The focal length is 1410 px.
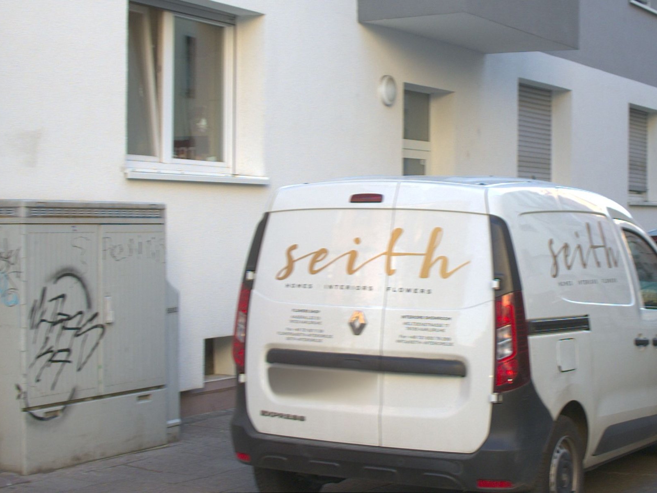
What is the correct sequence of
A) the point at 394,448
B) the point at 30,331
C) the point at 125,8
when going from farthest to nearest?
the point at 125,8
the point at 30,331
the point at 394,448

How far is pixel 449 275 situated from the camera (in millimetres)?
6640

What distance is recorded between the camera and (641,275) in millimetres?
8002

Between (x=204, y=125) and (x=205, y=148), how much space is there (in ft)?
6.12

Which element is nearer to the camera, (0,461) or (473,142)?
(0,461)

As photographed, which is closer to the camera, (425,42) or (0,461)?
(0,461)

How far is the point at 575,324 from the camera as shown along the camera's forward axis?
22.7 ft

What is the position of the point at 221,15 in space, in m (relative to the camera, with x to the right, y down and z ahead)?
(-0.83, -1.79, 10.94)

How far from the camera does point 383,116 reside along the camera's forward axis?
41.7 feet

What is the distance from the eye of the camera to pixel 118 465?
869cm

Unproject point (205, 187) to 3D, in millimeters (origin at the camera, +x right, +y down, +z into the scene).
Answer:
(-906, -426, 10341)

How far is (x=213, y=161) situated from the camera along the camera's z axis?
37.5 ft

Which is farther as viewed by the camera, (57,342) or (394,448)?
(57,342)

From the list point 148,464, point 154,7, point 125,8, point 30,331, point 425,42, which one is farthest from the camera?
point 425,42

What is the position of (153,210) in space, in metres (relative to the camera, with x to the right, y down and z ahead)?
(-1.12, -0.23, 9.05)

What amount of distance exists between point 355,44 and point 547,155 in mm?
5293

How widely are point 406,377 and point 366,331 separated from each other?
0.33 meters

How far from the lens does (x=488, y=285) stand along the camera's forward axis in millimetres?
6537

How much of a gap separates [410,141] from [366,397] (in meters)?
6.65

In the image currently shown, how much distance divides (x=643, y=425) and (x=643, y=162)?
12.9 meters

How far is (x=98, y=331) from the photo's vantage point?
8.58m

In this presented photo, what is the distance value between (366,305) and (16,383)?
246 cm

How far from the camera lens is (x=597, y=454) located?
7.26m
